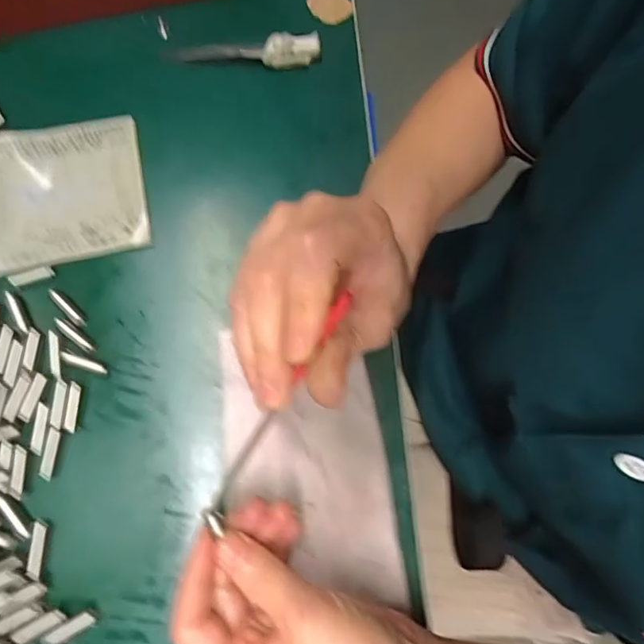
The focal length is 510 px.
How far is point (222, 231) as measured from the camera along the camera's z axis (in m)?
0.302

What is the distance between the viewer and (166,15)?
1.042 feet

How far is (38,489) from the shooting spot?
26.5cm

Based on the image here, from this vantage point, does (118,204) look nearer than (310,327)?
No

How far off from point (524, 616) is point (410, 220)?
333 millimetres

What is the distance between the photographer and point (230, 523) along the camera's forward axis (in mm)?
242

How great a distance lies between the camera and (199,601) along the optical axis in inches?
8.95

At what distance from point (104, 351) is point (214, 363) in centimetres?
6.3

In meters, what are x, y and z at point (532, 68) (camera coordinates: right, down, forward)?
(0.105, -0.129, 0.253)

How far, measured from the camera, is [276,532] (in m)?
0.246

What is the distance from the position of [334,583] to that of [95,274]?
0.212 meters

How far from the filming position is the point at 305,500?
0.279 m

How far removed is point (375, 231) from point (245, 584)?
0.525 feet

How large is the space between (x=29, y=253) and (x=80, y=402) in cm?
9.5

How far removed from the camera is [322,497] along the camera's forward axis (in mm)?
279

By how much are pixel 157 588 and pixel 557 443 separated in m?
0.204

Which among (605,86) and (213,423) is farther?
(213,423)

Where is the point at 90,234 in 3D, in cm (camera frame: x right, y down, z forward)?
(-14.1, -5.4, 28.9)

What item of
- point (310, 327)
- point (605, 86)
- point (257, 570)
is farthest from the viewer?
point (257, 570)

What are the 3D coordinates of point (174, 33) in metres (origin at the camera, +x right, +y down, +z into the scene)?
(-0.105, -0.204, 0.325)

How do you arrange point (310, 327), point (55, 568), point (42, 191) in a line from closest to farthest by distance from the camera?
point (310, 327) → point (55, 568) → point (42, 191)

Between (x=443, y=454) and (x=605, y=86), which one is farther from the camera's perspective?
(x=443, y=454)

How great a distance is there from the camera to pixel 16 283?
0.278 meters
